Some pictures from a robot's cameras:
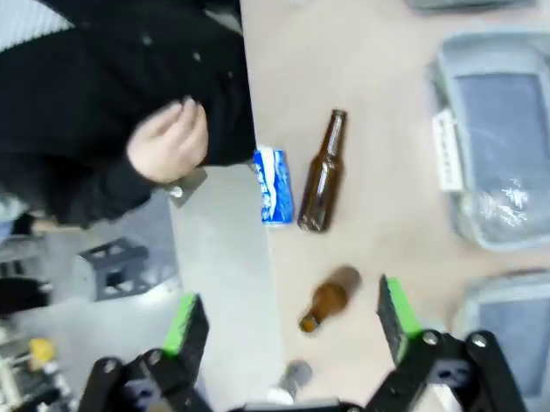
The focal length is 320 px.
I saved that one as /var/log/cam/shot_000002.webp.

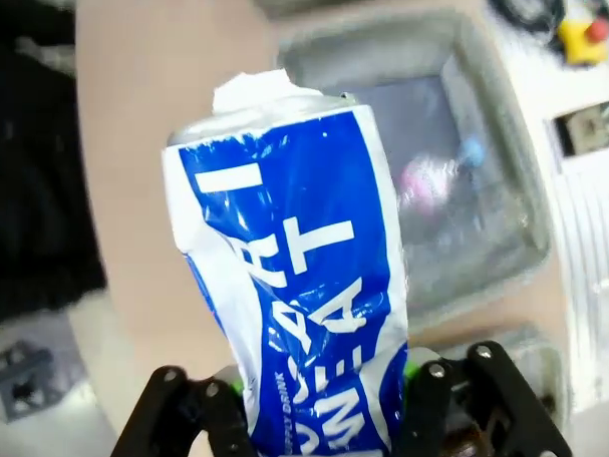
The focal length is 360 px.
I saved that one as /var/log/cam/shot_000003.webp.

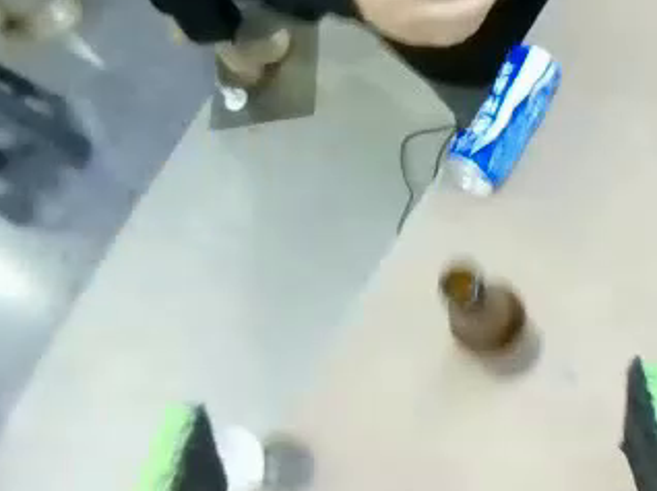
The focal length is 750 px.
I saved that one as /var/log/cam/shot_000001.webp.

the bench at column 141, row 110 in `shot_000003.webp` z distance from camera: 45.0 cm
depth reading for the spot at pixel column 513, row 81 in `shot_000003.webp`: 50.2 cm
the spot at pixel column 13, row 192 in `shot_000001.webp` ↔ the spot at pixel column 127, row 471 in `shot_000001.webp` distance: 90.1 cm
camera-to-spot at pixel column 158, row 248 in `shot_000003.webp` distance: 45.2 cm
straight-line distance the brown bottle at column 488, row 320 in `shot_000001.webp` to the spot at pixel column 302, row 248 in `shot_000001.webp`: 123.4 cm
